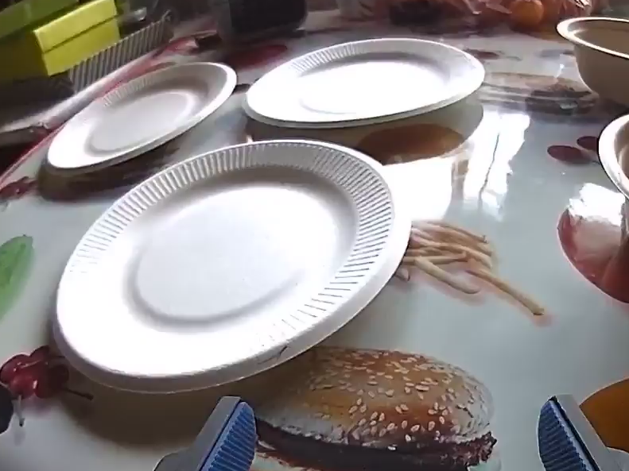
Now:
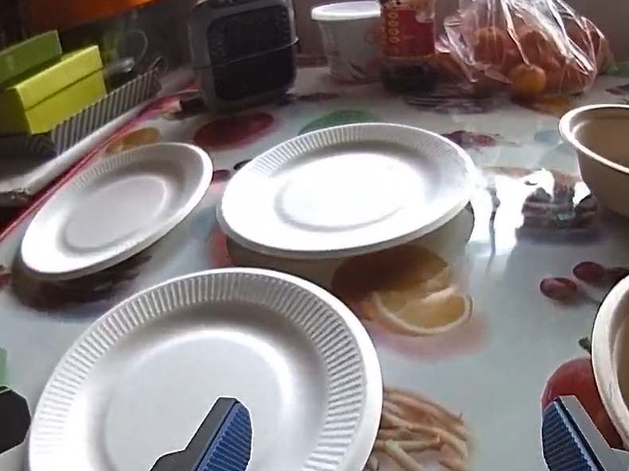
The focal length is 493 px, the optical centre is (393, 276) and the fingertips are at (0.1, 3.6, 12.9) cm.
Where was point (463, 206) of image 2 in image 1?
[473, 91]
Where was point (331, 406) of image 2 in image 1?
[362, 229]
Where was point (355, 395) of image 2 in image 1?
[383, 222]
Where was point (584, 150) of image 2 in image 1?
[580, 42]
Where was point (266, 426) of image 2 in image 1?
[297, 255]
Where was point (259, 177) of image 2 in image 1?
[281, 80]
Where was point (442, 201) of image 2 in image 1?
[454, 87]
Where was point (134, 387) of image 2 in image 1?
[166, 240]
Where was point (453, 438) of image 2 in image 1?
[479, 254]
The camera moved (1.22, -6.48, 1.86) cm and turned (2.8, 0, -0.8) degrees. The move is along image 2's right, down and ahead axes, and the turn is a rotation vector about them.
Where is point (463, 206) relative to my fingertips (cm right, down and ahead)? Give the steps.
Match in image 1: (473, 91)
Lens distortion: too large to triangulate
Depth by eye ~ 29.6 cm
Right of the camera = (x - centre x) * depth / focal length = (463 - 393) * 29.6 / 493 = 4.2 cm
Down from the camera = (y - centre y) * depth / focal length = (206 - 276) * 29.6 / 493 = -4.2 cm
From the fingertips = (right, down, depth) - fingertips = (4.2, -4.2, 29.6) - (0.1, 3.6, 12.9) = (4.1, -7.8, 16.7) cm
If I closed now, would that point be between the fingertips? no
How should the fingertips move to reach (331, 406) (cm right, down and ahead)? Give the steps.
Match in image 1: (362, 229)
Lens distortion: small
Without the rotation = (362, 229) rotated by (-2.8, 0, 0.8) degrees = (363, 253)
Parallax in y = 253 - 406 = -153 px
Pixels from centre = 253 - 276 = -23 px
Depth = (focal length * move down - pixels from centre * move ahead) / parallax = (493 * (-6.48) - (-23) * 1.86) / (-153) = (-3194.64 - (-42.78)) / (-153) = -3151.86 / (-153) = 20.6 cm
Right of the camera ~ -2.7 cm
Down from the camera ~ 5.6 cm
From the fingertips = (right, down, depth) - fingertips = (-2.7, 5.6, 20.6) - (0.1, 3.6, 12.9) = (-2.8, 2.0, 7.7) cm
If I closed now, would that point be between the fingertips? no
